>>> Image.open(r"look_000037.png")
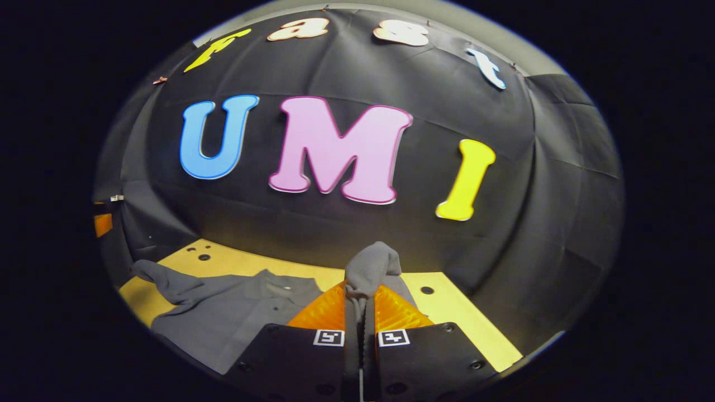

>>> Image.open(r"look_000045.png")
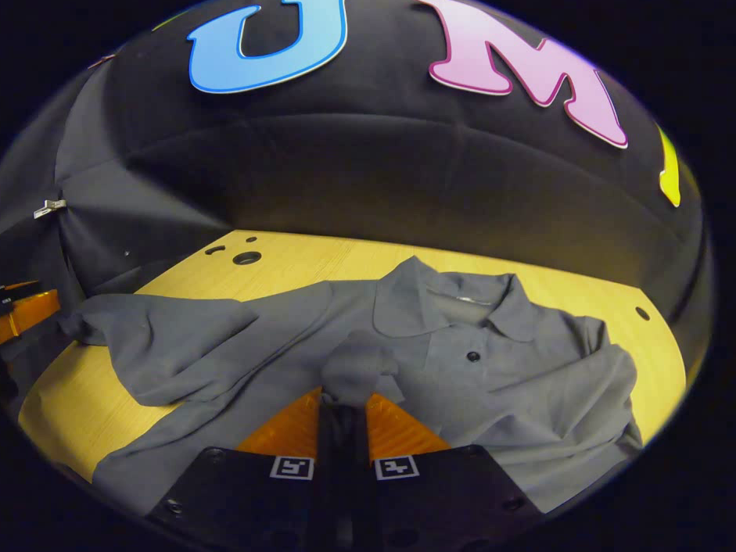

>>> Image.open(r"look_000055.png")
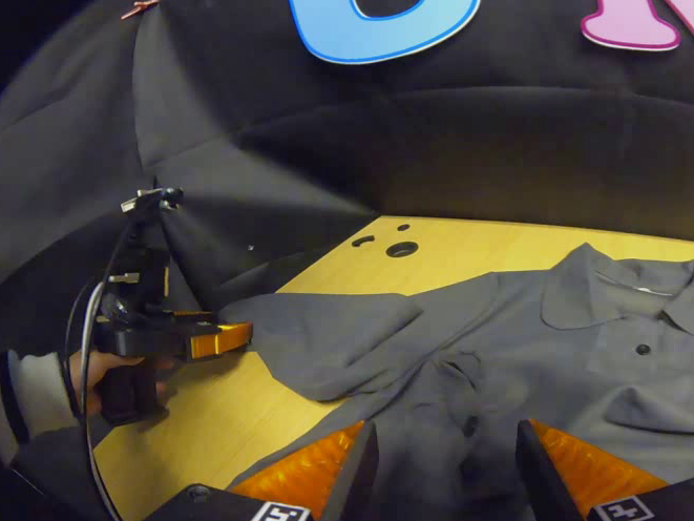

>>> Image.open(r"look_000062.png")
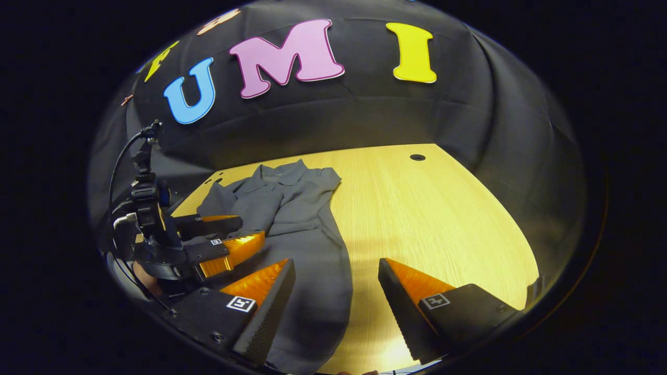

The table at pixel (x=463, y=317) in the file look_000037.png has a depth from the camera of 35.6cm.
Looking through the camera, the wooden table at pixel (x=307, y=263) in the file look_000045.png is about 41.1cm away.
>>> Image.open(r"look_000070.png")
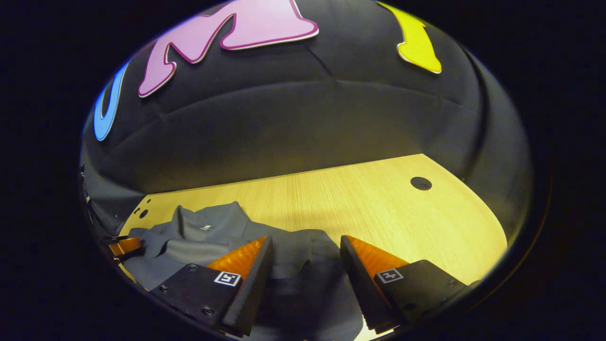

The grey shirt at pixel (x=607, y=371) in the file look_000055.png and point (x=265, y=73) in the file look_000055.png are 71.9cm apart.
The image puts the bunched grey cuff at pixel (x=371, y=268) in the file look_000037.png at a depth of 13.4cm.
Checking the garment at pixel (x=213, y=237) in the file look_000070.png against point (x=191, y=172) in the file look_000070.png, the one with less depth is the garment at pixel (x=213, y=237) in the file look_000070.png.
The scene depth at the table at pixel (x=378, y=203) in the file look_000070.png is 24.8cm.
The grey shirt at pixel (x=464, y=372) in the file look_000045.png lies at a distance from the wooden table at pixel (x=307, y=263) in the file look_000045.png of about 30.6cm.
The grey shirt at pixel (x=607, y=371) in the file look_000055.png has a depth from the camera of 21.7cm.
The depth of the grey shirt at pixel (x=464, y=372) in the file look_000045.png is 22.3cm.
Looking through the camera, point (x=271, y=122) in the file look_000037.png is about 40.1cm away.
